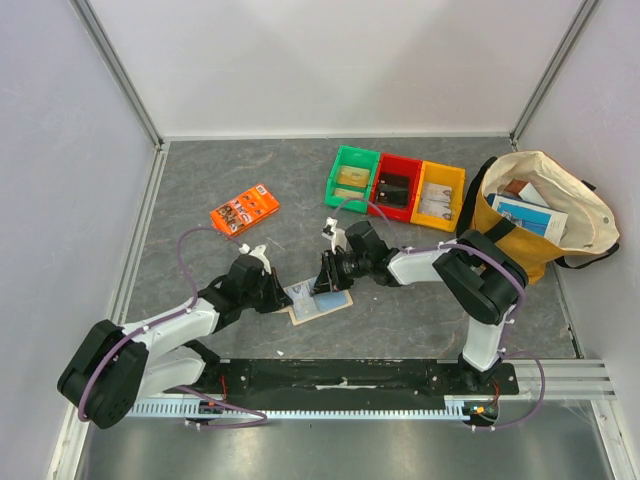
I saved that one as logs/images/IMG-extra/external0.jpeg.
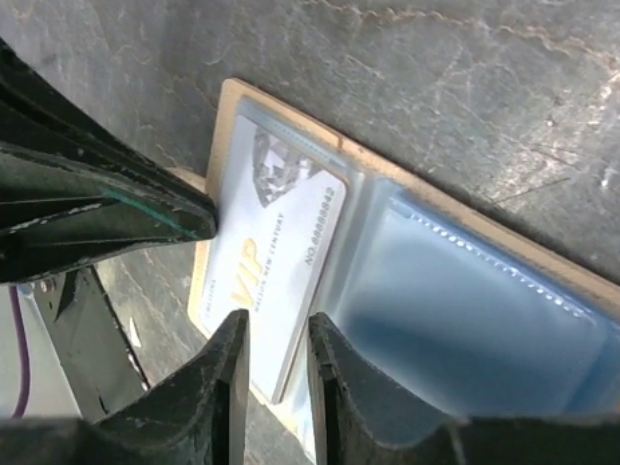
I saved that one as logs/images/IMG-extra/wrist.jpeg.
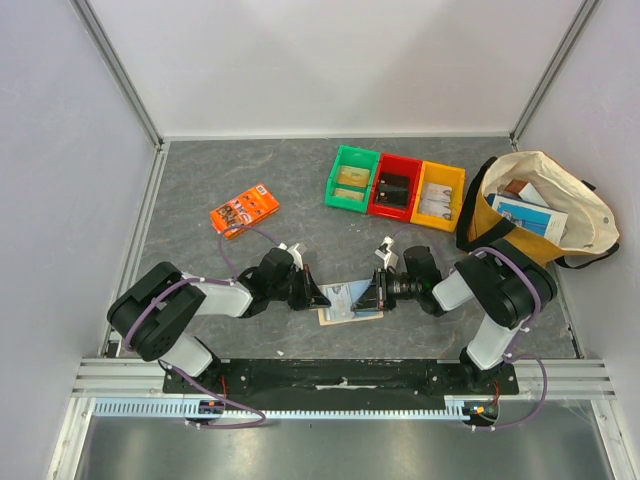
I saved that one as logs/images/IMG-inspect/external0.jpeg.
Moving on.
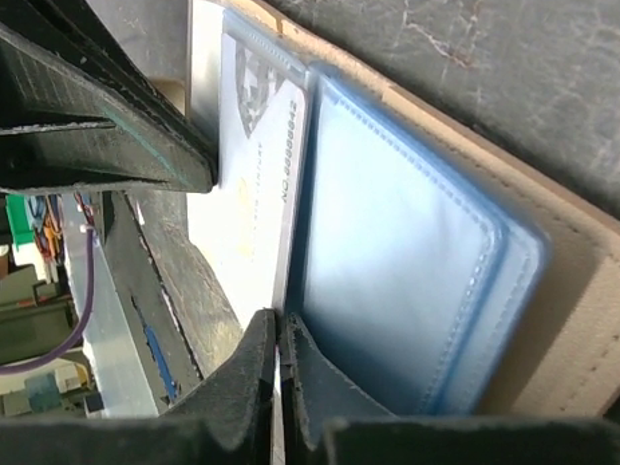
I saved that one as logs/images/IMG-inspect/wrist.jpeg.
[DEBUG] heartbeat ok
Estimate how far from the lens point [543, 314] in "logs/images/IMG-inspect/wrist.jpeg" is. approximately 77 mm
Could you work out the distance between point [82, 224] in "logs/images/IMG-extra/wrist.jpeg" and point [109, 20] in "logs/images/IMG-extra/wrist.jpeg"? approximately 118 mm
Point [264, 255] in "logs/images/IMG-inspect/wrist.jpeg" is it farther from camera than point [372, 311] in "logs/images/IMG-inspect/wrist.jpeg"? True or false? true
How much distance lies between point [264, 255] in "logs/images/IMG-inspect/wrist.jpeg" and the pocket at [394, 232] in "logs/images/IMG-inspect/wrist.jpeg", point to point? approximately 61 mm
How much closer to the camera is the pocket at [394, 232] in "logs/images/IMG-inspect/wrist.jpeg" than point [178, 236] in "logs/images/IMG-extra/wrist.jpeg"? 88 mm
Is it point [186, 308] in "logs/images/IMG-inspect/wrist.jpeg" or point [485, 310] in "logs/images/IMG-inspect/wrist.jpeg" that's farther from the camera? point [186, 308] in "logs/images/IMG-inspect/wrist.jpeg"
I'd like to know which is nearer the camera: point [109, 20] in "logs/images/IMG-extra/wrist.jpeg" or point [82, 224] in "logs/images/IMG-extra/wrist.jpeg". point [82, 224] in "logs/images/IMG-extra/wrist.jpeg"
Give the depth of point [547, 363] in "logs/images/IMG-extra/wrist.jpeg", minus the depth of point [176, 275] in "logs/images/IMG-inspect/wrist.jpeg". -158 mm
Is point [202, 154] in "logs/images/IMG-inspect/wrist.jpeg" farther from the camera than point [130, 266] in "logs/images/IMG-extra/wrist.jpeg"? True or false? false
